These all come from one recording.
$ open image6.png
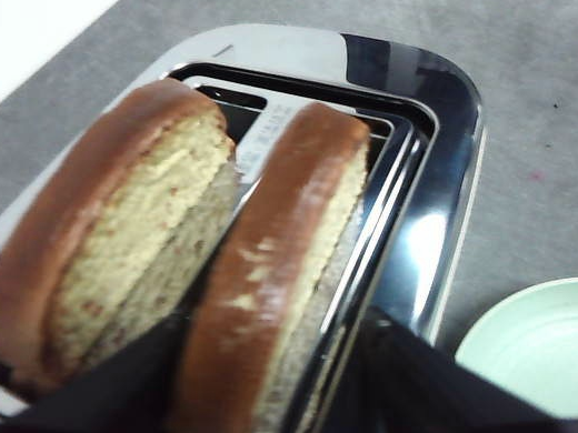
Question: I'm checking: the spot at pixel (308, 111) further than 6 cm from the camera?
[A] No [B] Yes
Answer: B

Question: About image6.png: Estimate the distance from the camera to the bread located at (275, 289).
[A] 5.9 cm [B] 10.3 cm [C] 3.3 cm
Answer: B

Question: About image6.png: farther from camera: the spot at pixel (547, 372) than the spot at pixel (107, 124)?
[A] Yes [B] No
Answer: A

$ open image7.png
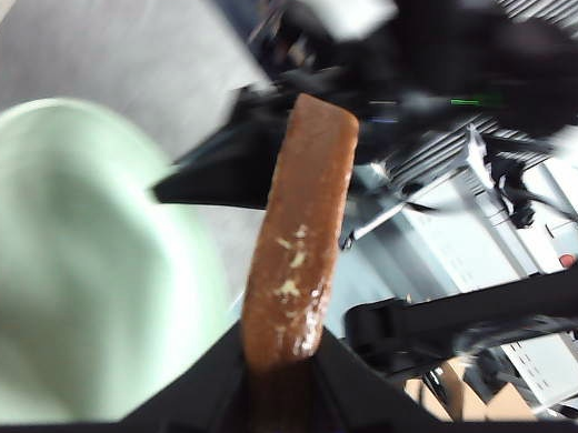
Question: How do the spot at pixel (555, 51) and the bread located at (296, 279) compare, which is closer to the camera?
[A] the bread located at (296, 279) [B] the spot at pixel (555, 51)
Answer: A

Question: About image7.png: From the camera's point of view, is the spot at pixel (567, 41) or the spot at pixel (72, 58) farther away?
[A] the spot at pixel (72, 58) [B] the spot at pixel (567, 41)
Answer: A

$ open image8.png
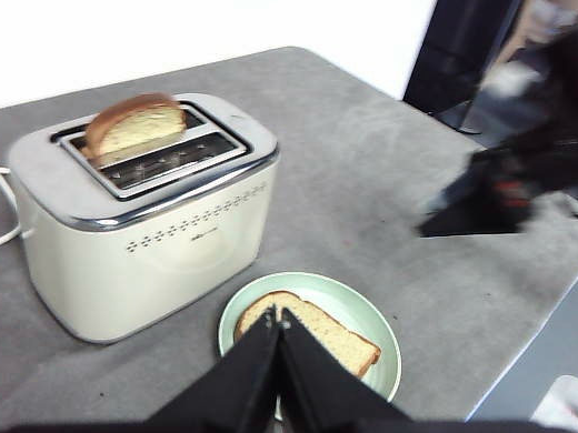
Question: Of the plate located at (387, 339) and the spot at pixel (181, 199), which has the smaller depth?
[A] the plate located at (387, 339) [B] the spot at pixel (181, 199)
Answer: B

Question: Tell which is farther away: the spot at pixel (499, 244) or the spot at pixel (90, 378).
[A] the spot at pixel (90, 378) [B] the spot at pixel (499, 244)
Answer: B

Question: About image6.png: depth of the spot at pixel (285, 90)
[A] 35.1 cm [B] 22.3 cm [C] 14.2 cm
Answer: B

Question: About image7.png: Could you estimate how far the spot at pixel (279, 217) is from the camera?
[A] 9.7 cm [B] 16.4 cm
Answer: A

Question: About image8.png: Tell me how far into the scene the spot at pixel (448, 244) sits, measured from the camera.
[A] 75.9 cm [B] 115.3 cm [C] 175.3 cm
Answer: A

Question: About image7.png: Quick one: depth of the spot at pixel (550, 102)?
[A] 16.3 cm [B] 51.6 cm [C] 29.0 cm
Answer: C

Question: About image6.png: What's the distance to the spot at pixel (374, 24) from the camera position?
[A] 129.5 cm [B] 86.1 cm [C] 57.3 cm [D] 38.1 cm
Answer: C

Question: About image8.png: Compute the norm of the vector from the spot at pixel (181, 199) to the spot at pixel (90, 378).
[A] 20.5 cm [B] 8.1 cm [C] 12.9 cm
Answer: A

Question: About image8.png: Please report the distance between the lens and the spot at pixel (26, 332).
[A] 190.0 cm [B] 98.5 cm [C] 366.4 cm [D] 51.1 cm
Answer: D

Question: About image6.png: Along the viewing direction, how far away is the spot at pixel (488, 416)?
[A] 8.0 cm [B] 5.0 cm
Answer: A

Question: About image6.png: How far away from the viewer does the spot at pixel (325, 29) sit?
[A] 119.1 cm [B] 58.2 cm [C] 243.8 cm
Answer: B

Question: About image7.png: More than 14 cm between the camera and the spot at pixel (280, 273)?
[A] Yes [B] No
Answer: B

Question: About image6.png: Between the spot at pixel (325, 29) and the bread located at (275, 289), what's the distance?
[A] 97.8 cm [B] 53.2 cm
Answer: B

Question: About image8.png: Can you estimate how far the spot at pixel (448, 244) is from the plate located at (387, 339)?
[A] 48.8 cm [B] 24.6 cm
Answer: B

